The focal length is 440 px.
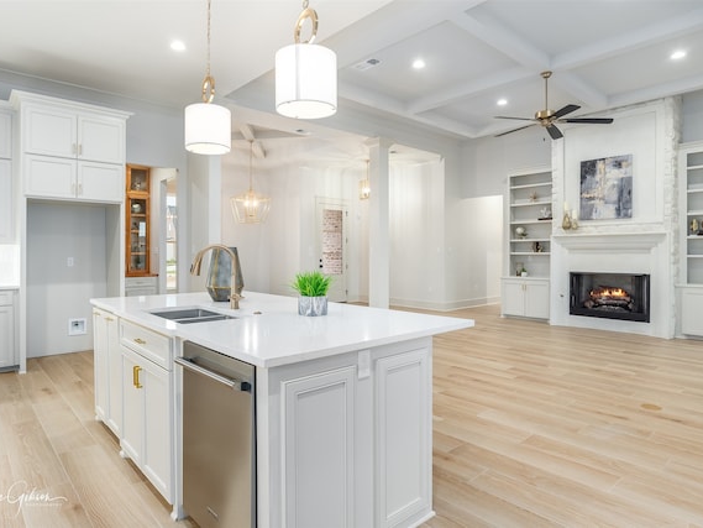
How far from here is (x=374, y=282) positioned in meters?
6.87

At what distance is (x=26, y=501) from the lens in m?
2.04

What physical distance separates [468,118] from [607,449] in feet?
19.8

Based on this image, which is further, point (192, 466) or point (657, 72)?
point (657, 72)

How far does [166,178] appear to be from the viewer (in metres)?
6.40

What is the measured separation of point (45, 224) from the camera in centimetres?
470

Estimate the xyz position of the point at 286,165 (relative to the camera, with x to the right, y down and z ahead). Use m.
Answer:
(-1.35, -2.03, 9.09)

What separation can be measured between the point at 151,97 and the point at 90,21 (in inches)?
63.5

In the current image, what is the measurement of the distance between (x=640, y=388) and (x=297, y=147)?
6.29 m

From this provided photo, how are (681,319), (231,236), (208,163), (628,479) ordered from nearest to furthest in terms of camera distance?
(628,479) < (208,163) < (681,319) < (231,236)

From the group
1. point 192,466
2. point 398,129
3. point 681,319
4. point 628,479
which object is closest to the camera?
point 192,466

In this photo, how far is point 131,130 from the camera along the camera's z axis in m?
5.12

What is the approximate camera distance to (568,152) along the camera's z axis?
699 centimetres

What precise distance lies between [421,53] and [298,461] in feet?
15.3

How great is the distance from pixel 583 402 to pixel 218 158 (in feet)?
14.6

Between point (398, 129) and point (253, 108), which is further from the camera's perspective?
point (398, 129)

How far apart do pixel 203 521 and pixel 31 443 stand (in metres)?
1.63

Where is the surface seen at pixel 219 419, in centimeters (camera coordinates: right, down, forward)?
(-49, 58, 163)

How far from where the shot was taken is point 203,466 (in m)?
1.73

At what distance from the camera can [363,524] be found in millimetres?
1649

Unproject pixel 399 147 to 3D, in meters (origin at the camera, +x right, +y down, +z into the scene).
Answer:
(0.82, -1.99, 7.64)

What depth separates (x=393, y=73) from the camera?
18.1 ft

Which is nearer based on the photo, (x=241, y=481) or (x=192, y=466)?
(x=241, y=481)
